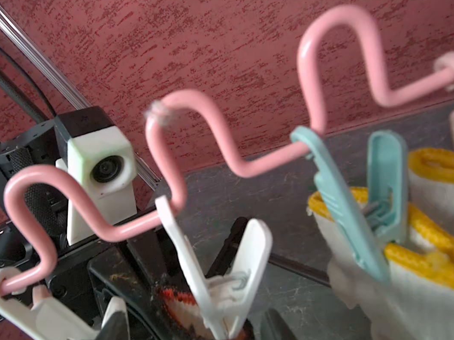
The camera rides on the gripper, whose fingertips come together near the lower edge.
sideways offset of the white clothespin @ 219,289 from fingertips: right by 0.4 in
the white clothespin @ 219,289 approach depth from the gripper tips: 1.0 in
